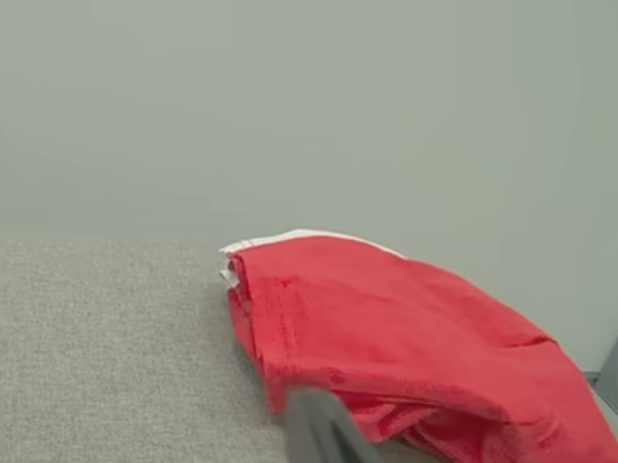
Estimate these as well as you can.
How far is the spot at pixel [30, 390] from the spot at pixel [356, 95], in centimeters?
About 55.4 centimeters, straight-line.

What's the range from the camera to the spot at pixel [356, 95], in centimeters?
79.8 centimeters from the camera.

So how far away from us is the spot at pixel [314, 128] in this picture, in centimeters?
79.7 centimeters or so.

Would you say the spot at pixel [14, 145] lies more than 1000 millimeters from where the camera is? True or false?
false

